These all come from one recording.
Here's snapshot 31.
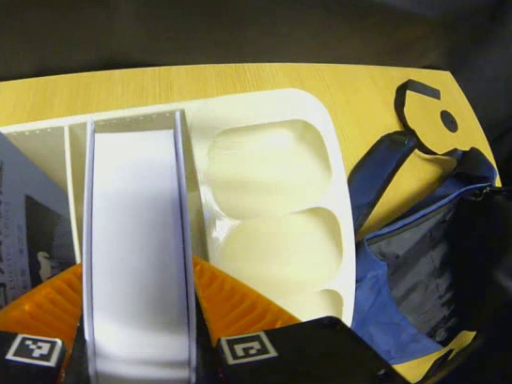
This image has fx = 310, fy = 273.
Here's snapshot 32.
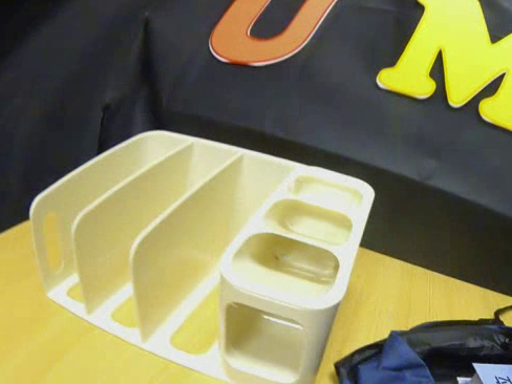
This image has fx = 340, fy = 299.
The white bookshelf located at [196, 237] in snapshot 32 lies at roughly 40.0 centimetres from the camera.
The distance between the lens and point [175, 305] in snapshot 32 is 37.4 centimetres.
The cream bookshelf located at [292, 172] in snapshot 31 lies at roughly 20.4 centimetres from the camera.
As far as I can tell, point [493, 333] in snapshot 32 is 25.4 centimetres from the camera.
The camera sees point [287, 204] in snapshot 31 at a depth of 19.9 centimetres.
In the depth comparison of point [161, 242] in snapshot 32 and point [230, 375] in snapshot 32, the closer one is point [230, 375] in snapshot 32.
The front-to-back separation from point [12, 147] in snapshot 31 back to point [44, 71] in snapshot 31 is 20.8 centimetres.
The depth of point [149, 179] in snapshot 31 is 12.1 centimetres.
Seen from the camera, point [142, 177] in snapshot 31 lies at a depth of 12.0 centimetres.
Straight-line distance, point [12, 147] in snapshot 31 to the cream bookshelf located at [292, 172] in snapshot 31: 17.9 centimetres.
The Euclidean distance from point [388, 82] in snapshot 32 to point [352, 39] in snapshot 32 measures 13.3 centimetres.
